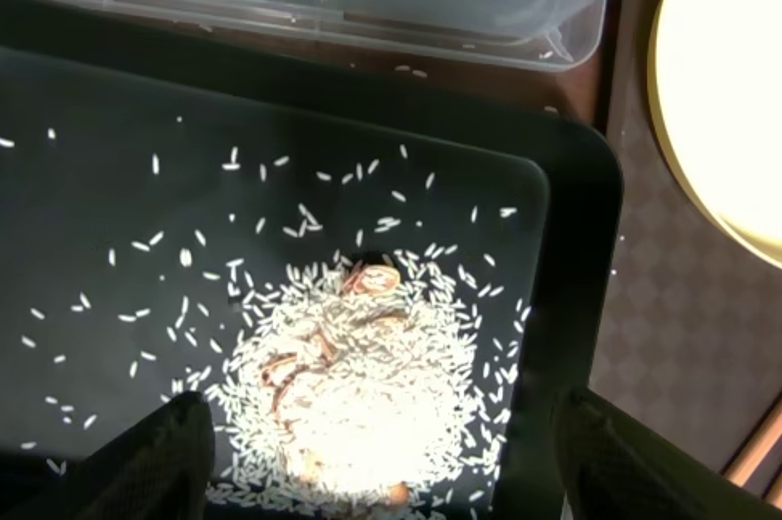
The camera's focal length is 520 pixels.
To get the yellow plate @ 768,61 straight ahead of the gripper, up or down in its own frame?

Up.

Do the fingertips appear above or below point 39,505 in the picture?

Above.

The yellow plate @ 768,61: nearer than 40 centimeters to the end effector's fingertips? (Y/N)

Y.

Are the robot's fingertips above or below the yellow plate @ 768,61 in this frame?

Below.

